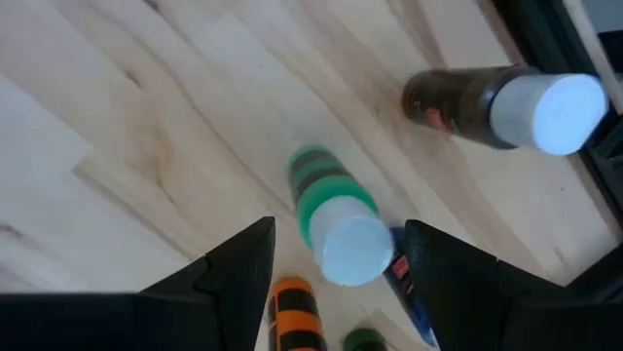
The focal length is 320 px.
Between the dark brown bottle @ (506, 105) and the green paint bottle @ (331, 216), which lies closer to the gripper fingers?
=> green paint bottle
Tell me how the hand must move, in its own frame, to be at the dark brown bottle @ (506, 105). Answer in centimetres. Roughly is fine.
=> 6 to the right, then 4 up, then 3 forward
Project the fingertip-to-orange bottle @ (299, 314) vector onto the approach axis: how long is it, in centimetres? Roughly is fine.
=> 5
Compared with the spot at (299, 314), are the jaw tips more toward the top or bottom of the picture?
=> top
